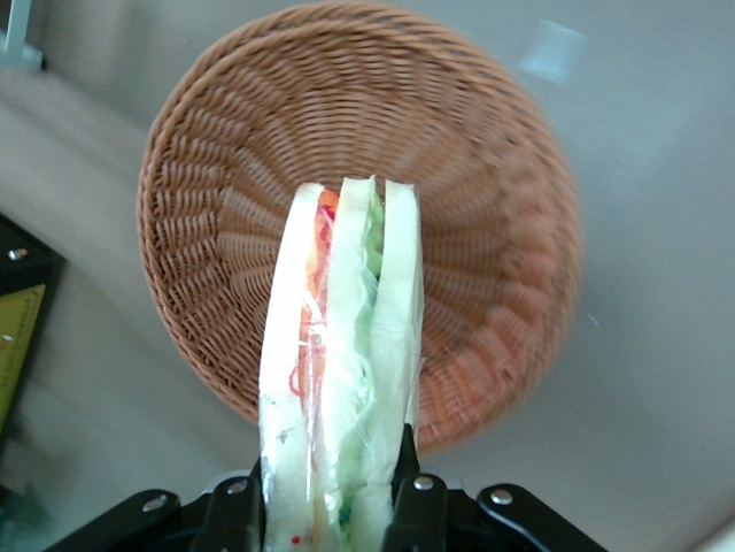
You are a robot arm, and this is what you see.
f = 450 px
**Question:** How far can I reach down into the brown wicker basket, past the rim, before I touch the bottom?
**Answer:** 4.5 cm.

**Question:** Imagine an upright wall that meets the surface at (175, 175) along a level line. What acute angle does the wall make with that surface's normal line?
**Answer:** 59 degrees.

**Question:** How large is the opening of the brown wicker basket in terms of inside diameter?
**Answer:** 27.0 cm.

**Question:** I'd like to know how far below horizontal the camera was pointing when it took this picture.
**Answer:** 69 degrees.

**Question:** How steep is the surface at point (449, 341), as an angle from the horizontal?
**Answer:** 12 degrees.

